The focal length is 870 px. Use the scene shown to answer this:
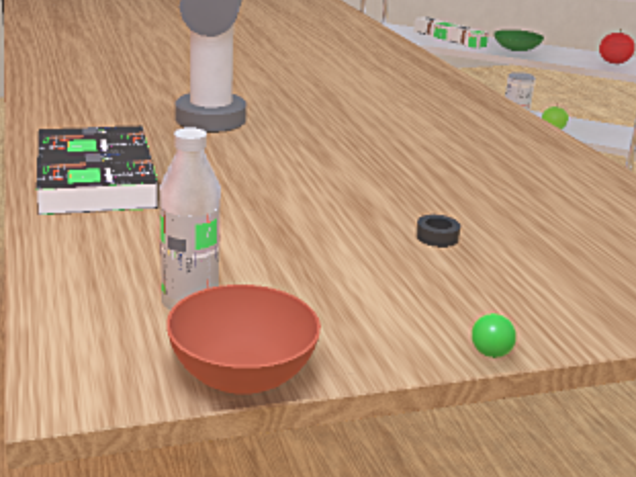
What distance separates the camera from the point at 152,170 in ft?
3.631

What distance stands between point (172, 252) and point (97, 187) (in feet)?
0.855

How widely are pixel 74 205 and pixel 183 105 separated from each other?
350 mm

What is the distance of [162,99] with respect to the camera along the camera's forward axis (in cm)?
148.7

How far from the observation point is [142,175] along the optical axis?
3.585 ft

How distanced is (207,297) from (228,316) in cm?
2.8

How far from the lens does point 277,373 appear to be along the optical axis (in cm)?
72.2

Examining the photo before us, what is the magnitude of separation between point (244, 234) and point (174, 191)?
23.1 cm

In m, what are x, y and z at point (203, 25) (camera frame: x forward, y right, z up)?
(1.280, -0.172, 0.317)

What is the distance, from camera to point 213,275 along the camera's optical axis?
2.848 ft

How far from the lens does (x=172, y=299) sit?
868 millimetres

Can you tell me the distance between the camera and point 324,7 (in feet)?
7.371

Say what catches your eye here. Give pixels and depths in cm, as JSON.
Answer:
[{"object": "book", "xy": [95, 170], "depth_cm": 109.5}, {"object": "bottle", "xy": [189, 220], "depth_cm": 82.5}, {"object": "ball", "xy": [493, 334], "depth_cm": 81.8}]

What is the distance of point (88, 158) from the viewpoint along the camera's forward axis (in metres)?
1.131

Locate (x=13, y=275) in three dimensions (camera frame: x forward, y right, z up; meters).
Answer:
(0.915, -0.327, -0.040)
